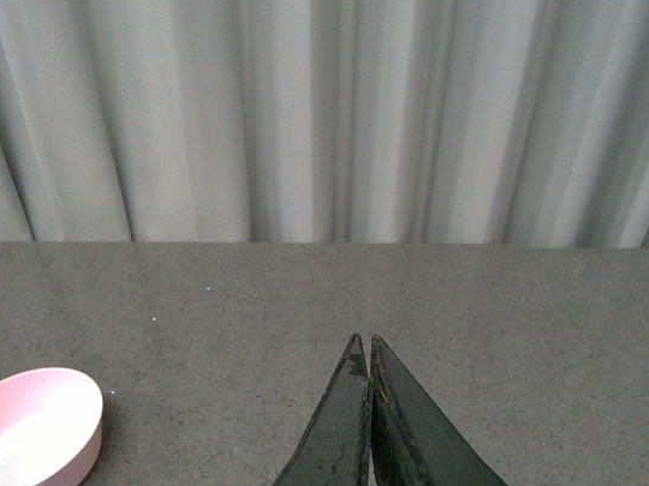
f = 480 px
Q: So how far away from us is pixel 286,371 in this picture?
(A) 48.4 cm
(B) 29.6 cm
(C) 129.0 cm
(D) 79.0 cm
A: (A)
Q: Measure how far pixel 228,373 and pixel 283,269 are from each other.
(A) 88.3 cm
(B) 41.3 cm
(C) 188.8 cm
(D) 19.3 cm
A: (D)
Q: Depth reading at pixel 355,384?
(A) 3.2 cm
(B) 5.2 cm
(C) 8.3 cm
(D) 2.0 cm
A: (C)
Q: Of pixel 228,373 and pixel 377,382, is the latter farther from the camera?
(A) No
(B) Yes
A: (A)
Q: Please report the distance between the lens and pixel 77,433.
(A) 16.1 cm
(B) 40.9 cm
(C) 25.7 cm
A: (B)
Q: Pixel 564,121 — depth?
(A) 65.1 cm
(B) 35.0 cm
(C) 18.8 cm
A: (A)
Q: How far is pixel 283,269 from where the picture was taken?
(A) 120.3 cm
(B) 64.4 cm
(C) 224.9 cm
(D) 34.4 cm
A: (B)
